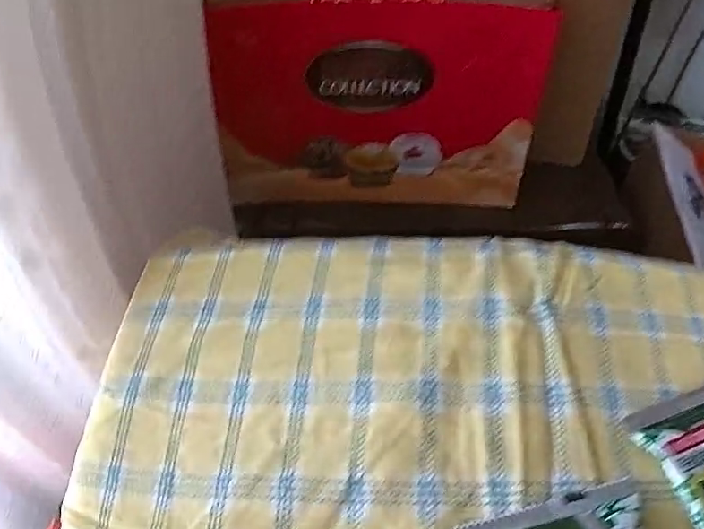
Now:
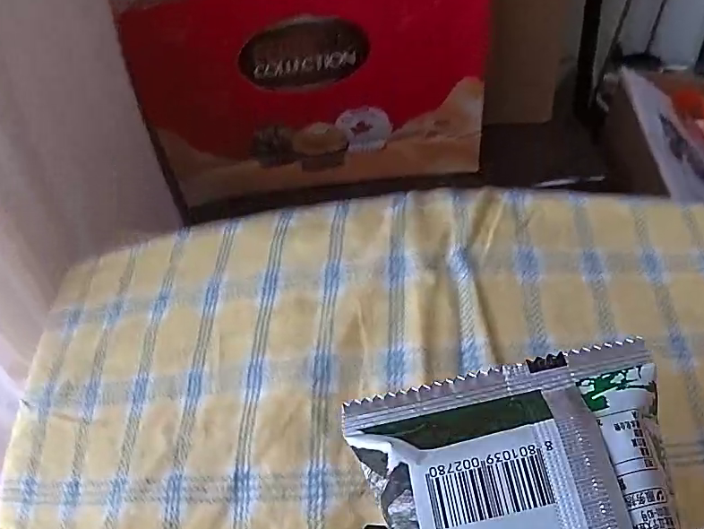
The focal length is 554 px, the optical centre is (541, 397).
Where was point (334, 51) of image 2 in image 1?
[400, 79]
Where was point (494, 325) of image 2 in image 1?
[575, 368]
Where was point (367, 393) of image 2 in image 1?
[469, 417]
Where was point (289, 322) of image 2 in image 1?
[393, 346]
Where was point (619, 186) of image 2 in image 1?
[641, 237]
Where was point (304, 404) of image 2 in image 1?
[414, 421]
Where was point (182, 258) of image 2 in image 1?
[277, 271]
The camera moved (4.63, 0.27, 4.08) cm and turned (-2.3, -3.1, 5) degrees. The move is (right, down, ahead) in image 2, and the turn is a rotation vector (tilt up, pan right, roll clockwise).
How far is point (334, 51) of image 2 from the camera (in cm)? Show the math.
In image 1: (400, 79)
Lens distortion: too large to triangulate
Estimated depth ≈ 37.6 cm
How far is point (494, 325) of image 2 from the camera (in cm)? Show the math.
In image 1: (575, 368)
Lens distortion: small
Corrected for the turn = (575, 368) rotated by (2.3, 3.1, -5) degrees = (602, 341)
Parallax in x = 602 − 494 = 108 px
Pixels from centre = 602 − 541 = 61 px
Depth = (focal length × move right − pixels from centre × move ahead) / parallax = (554 × 4.63 − 61 × 4.08) / 108 = (2565.02 − 248.88) / 108 = 2316.14 / 108 = 21.4 cm
